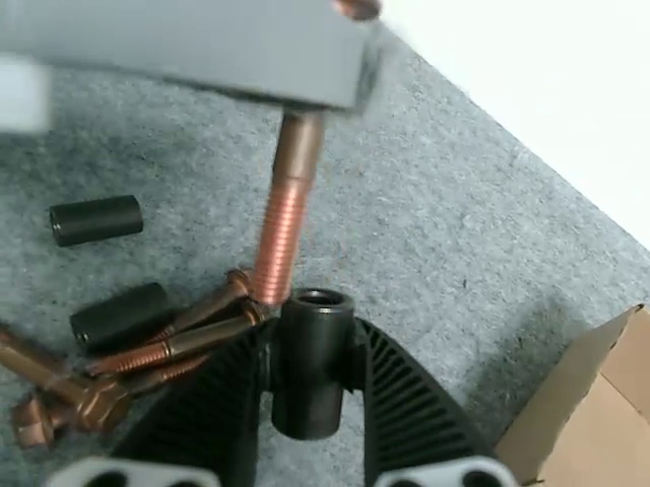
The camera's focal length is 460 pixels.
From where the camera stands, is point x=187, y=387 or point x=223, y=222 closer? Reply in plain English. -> Point x=187, y=387 is closer to the camera.
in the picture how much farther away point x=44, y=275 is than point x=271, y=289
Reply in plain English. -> Roughly 3.2 in.
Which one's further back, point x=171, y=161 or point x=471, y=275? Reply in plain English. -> Point x=471, y=275, it's more distant.
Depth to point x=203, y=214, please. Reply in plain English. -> Depth: 9.0 in.
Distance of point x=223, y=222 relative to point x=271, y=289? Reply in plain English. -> They're about 5.5 in apart.
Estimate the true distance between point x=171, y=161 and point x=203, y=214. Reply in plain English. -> Straight line: 1.5 in.
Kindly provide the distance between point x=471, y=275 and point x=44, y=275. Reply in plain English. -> roughly 8.8 in
